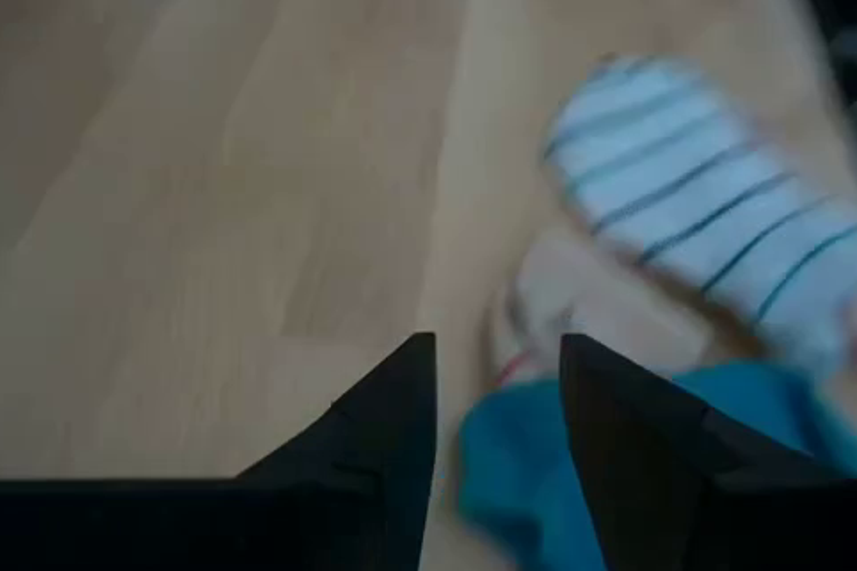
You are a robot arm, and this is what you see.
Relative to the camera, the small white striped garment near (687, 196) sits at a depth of 24 cm.
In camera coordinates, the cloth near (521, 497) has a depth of 16 cm.
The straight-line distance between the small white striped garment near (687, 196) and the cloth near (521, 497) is 15 cm.
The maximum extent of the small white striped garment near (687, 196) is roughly 14 cm.
